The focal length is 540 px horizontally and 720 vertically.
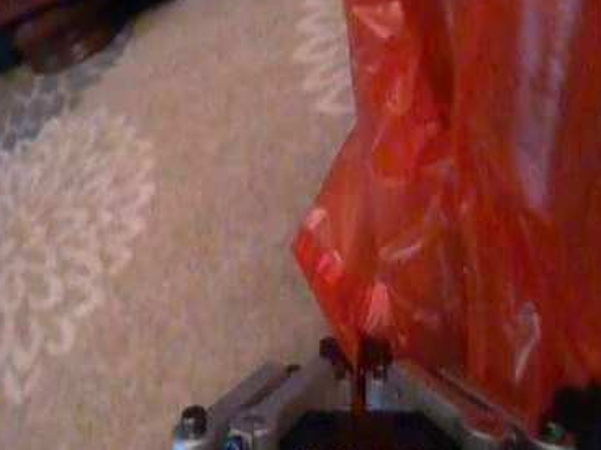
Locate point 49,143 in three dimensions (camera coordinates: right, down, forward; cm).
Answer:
(-30.4, -7.6, 66.1)

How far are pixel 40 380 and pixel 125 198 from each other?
15.5cm

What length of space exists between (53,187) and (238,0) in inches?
11.45

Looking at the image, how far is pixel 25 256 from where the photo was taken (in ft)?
1.81

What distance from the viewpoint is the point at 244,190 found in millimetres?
497

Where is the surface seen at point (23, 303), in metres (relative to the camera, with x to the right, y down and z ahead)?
(-0.256, 0.054, 0.512)

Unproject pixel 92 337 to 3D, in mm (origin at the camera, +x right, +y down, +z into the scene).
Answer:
(-173, 70, 461)

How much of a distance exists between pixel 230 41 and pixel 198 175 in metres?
0.18

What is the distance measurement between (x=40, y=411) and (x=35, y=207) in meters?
0.22

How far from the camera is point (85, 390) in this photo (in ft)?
1.42

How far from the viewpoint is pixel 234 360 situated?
402 mm

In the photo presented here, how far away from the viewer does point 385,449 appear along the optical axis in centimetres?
13.8

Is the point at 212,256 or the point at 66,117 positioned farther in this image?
the point at 66,117

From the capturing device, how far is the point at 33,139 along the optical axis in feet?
2.22

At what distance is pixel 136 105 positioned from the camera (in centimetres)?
64.3

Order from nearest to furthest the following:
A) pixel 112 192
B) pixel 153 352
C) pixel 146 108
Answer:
pixel 153 352
pixel 112 192
pixel 146 108

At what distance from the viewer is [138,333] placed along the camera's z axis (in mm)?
447

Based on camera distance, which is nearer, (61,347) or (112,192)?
(61,347)

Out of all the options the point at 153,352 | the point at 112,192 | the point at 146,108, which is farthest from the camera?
the point at 146,108

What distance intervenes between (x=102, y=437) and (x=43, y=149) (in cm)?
35.4

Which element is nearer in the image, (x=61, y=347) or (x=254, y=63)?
(x=61, y=347)

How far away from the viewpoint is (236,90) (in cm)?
59.2
